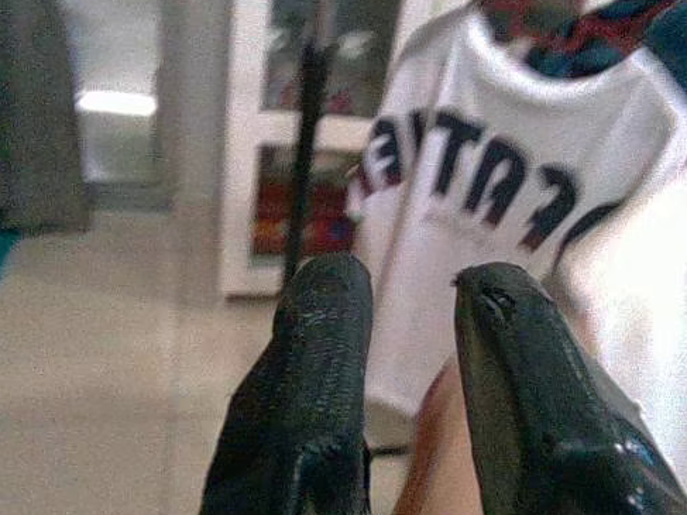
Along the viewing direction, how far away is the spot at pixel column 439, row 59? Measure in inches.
25.4 in
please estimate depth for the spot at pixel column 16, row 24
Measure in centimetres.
106.2 cm
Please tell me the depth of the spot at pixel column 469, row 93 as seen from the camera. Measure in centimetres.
63.3 cm
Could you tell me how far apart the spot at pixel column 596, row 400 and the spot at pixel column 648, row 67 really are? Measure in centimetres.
56.2 cm
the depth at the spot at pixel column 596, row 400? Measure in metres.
0.063 m
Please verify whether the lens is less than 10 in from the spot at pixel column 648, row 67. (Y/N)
N
